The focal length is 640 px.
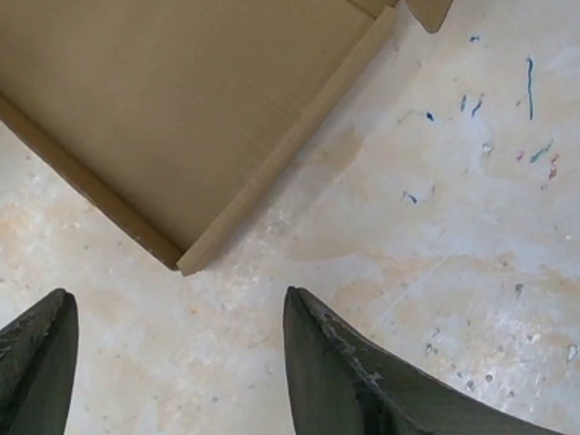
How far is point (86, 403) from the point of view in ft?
0.94

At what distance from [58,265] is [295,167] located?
11.9 centimetres

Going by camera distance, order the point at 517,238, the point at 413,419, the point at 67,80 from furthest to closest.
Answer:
the point at 67,80, the point at 517,238, the point at 413,419

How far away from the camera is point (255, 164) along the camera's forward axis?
279 millimetres

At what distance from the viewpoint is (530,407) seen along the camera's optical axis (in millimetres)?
263

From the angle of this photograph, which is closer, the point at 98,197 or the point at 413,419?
the point at 413,419

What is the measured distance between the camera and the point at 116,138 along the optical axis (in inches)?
11.29

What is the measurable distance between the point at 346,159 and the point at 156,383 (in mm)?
130

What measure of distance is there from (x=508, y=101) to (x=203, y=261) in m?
0.14

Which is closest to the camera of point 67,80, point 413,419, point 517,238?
point 413,419

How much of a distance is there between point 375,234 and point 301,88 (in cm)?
6.9

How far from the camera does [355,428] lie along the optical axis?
0.09 meters

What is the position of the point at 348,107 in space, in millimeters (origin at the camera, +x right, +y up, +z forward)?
(23, 46, 275)

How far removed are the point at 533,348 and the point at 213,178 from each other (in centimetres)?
14.5

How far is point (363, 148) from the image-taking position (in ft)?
0.90

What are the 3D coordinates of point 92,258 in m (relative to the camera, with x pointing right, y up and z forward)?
(-0.092, -0.019, 0.288)

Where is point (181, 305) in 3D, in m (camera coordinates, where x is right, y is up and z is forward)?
(-0.049, -0.039, 0.282)

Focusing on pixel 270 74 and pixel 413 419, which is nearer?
pixel 413 419

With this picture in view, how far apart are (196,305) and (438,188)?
4.47 inches

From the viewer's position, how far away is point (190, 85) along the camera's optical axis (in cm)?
28.3

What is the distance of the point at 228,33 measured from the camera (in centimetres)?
28.2

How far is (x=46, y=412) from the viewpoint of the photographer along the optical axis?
0.11m
